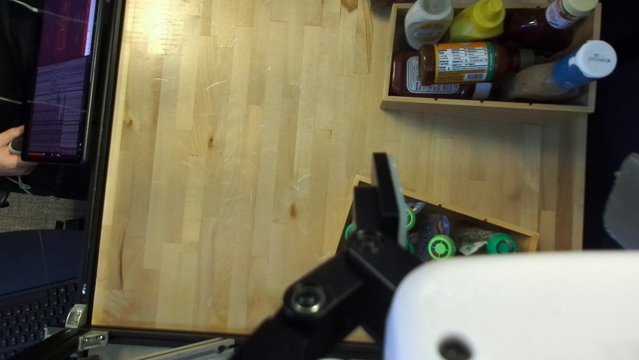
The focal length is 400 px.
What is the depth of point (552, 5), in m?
0.471
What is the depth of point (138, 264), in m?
0.632
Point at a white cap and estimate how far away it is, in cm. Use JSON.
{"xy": [595, 57], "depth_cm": 42.7}
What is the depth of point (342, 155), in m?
0.640
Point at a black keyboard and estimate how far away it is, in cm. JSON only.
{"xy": [23, 311], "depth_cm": 80.2}
